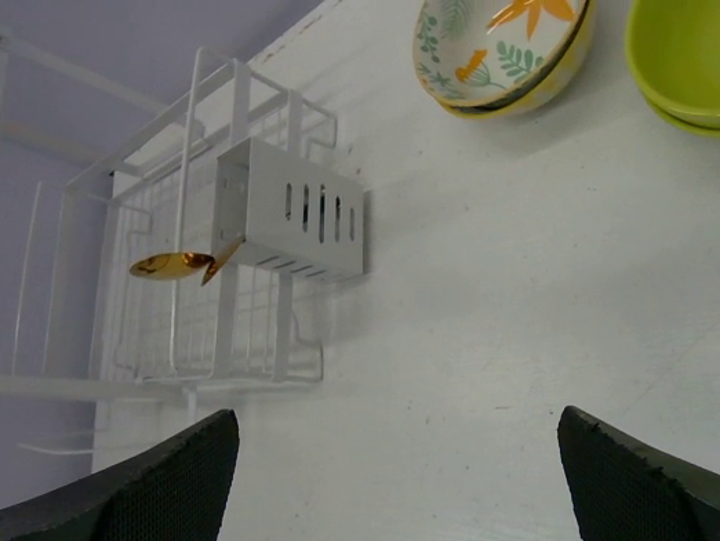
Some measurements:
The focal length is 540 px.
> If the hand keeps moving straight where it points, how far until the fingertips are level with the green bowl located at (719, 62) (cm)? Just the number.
20.8
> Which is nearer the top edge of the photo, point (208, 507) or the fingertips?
the fingertips
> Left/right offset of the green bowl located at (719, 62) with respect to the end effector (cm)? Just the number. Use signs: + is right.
16.5
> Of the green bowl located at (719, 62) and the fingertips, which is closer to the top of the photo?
the green bowl located at (719, 62)
